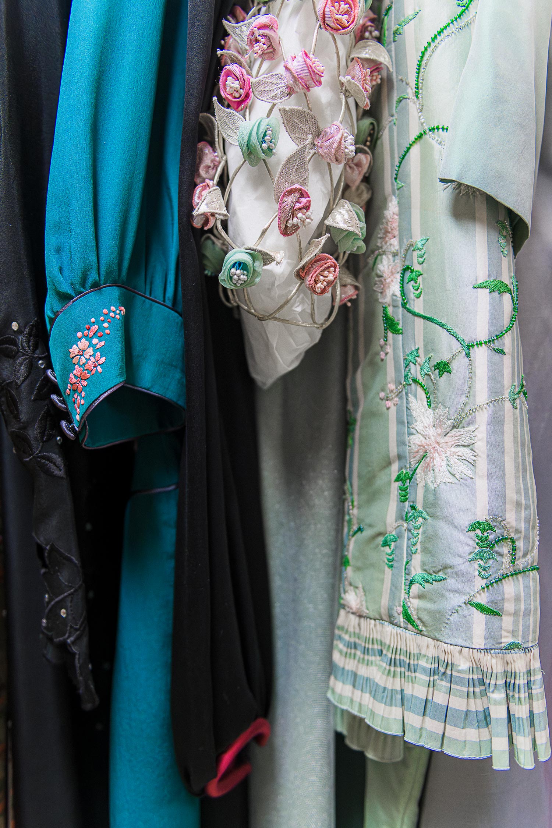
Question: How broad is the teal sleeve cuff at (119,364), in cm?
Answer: Roughly 11.1 centimetres

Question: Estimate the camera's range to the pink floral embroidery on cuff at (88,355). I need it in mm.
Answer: Roughly 394 millimetres

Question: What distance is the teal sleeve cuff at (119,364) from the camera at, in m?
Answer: Roughly 0.395 metres

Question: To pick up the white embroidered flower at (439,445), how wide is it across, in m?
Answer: Roughly 0.055 metres

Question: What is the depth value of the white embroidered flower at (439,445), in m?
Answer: Roughly 0.432 metres

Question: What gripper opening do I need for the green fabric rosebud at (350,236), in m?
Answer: Roughly 0.026 metres

